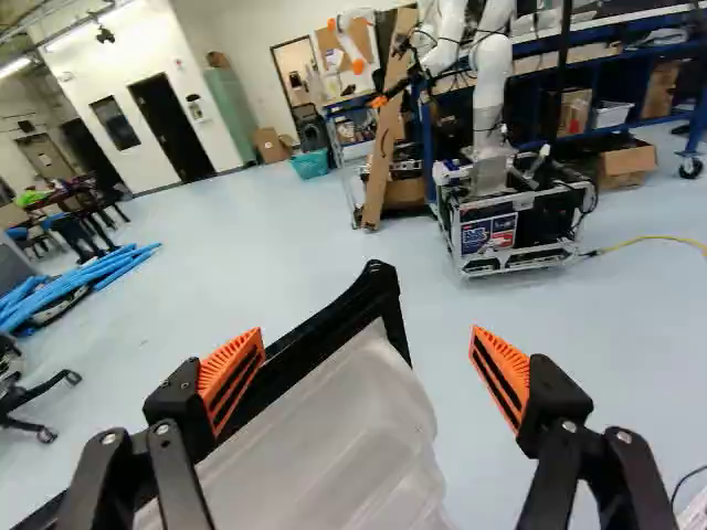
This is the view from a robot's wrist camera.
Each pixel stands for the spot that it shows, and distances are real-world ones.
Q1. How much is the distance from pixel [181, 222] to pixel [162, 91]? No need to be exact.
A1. 3.7 m

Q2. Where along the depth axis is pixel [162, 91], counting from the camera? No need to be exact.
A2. 5.1 m

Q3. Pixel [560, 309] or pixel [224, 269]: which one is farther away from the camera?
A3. pixel [224, 269]

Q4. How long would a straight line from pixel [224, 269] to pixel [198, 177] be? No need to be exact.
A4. 5.3 m

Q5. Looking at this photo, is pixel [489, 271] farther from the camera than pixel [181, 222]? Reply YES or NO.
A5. NO

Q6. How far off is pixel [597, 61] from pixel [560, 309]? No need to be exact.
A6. 1.5 m

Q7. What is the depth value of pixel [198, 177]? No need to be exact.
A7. 6.1 m

